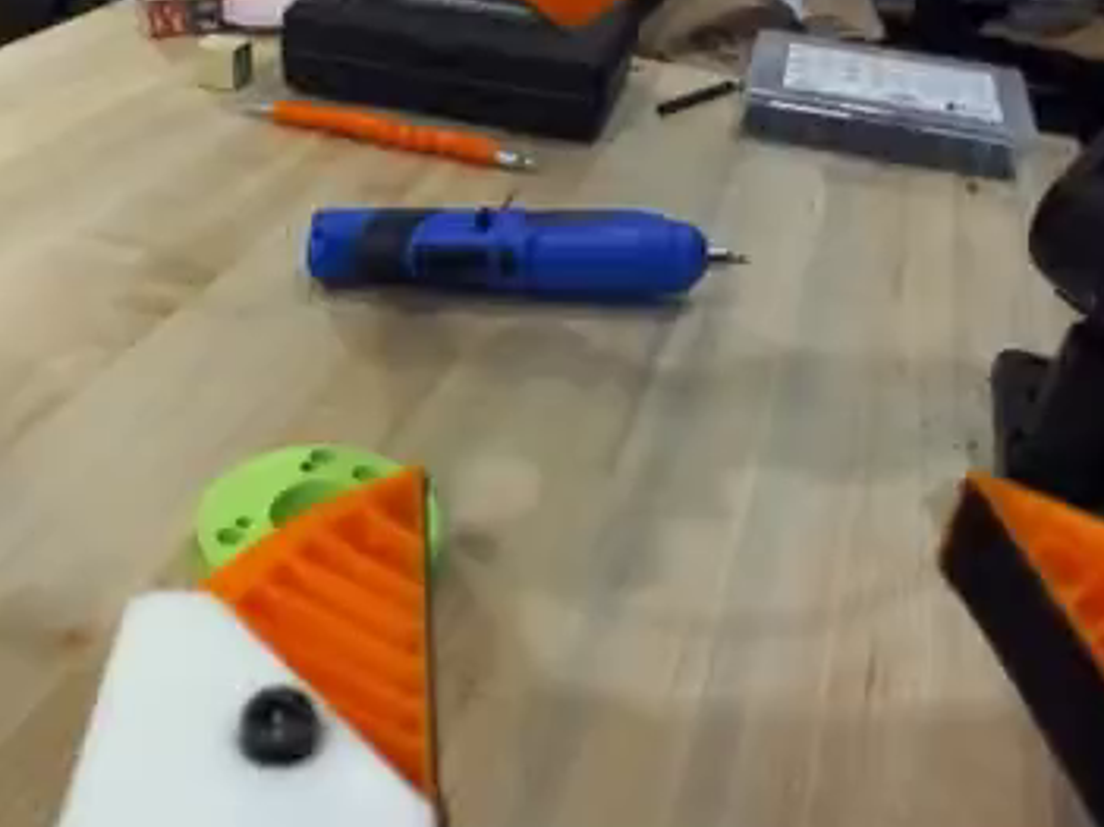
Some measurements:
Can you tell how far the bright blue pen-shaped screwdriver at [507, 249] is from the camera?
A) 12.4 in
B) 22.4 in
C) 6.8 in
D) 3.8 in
B)
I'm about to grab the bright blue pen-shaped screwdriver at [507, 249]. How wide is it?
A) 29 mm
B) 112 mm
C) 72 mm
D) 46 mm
D)
